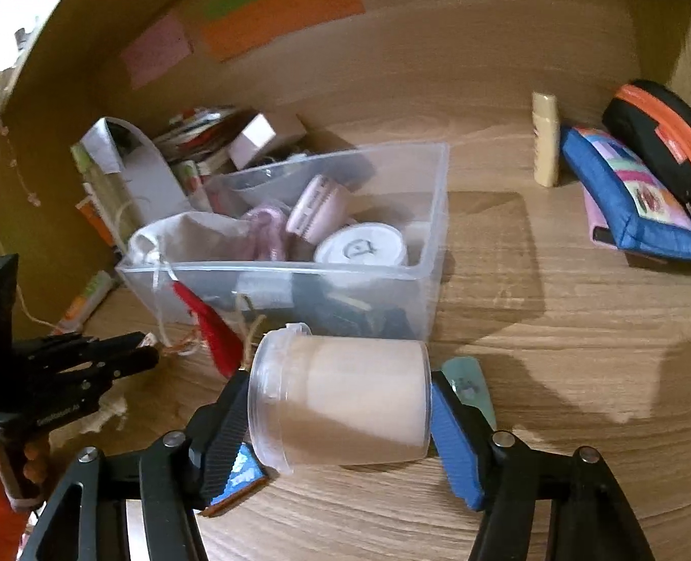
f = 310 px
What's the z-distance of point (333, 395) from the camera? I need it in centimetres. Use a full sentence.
Point (333, 395) is at a depth of 10.5cm.
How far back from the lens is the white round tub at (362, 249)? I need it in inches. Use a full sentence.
The camera is separated from the white round tub at (362, 249) by 8.5in.
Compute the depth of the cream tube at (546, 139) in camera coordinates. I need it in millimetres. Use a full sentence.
Looking through the camera, the cream tube at (546, 139) is about 243mm away.
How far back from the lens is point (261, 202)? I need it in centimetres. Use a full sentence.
Measured from the camera, point (261, 202) is 33.4cm away.
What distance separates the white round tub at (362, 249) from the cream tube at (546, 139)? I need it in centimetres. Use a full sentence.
The distance of the white round tub at (362, 249) from the cream tube at (546, 139) is about 22.3cm.
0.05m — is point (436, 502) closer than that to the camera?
nope
